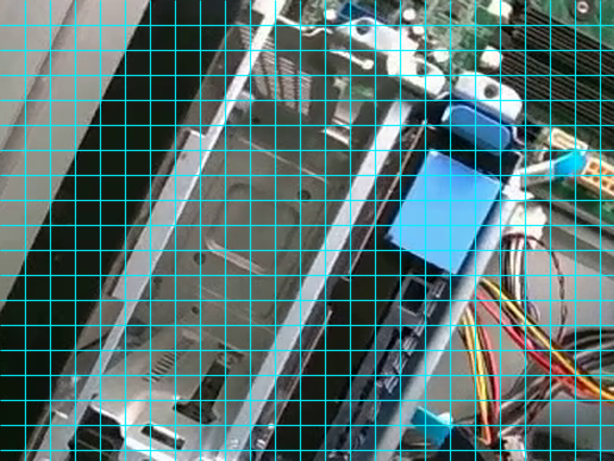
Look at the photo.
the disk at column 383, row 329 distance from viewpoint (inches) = 7.1
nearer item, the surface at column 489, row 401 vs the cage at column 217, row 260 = surface at column 489, row 401
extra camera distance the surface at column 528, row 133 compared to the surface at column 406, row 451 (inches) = 1.6
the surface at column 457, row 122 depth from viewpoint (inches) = 6.7
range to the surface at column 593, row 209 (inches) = 12.5
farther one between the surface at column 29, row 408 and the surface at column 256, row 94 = surface at column 256, row 94
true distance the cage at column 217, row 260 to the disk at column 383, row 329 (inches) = 6.4
